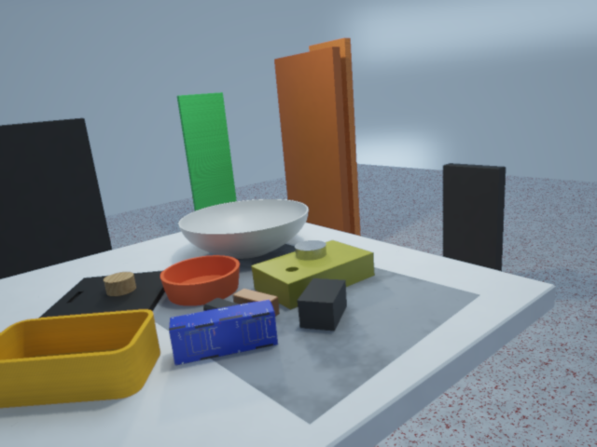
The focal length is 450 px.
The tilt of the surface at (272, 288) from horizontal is 90 deg.
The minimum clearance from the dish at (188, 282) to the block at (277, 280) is 1.8 cm.
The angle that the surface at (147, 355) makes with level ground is 90 deg.
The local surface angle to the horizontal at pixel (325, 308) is 90 deg.
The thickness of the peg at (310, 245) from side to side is 4.0 cm.
